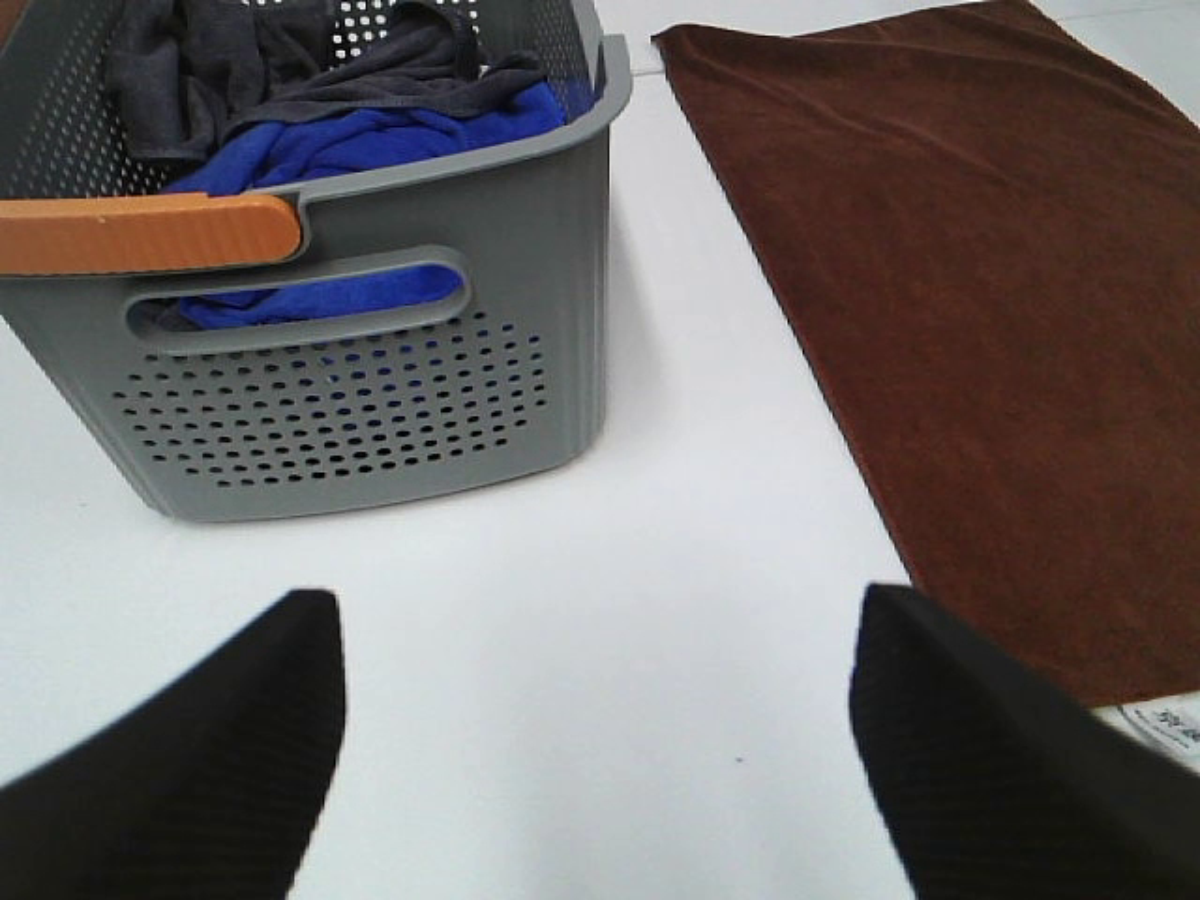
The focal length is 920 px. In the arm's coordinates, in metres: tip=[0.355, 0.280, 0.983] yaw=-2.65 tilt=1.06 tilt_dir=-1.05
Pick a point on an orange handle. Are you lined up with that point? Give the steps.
Orange handle: pixel (160, 233)
Where the gripper would land if lowered vertically: below the image
Error right in the image ≈ -0.138 m
Error up in the image ≈ 0.177 m
Image right, in the arm's axes = (cos(yaw), sin(yaw)) = (cos(-2.65), sin(-2.65)) = (-0.882, -0.472)
Image up, in the arm's axes = (-sin(yaw), cos(yaw)) = (0.472, -0.882)
Move = error right × image right + error up × image up = -0.138 × (-0.882, -0.472) + 0.177 × (0.472, -0.882) = (0.205, -0.091) m
Goal = tip + move = (0.355, 0.280) + (0.205, -0.091) = (0.560, 0.189) m
Distance to move = √(0.205² + (-0.091)²) = 0.224 m
Lined up (within 0.02 m)? 0.224 ≥ 0.02, so no
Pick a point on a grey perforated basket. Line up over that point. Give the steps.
Grey perforated basket: pixel (473, 389)
Where the gripper would land if lowered vertically: below the image
Error right in the image ≈ -0.054 m
Error up in the image ≈ 0.204 m
Image right, in the arm's axes = (cos(yaw), sin(yaw)) = (cos(-2.65), sin(-2.65)) = (-0.882, -0.472)
Image up, in the arm's axes = (-sin(yaw), cos(yaw)) = (0.472, -0.882)
Move = error right × image right + error up × image up = -0.054 × (-0.882, -0.472) + 0.204 × (0.472, -0.882) = (0.144, -0.154) m
Goal = tip + move = (0.355, 0.280) + (0.144, -0.154) = (0.499, 0.126) m
Distance to move = √(0.144² + (-0.154)²) = 0.211 m
Lined up before the move (within 0.02 m)? 0.211 ≥ 0.02, so no
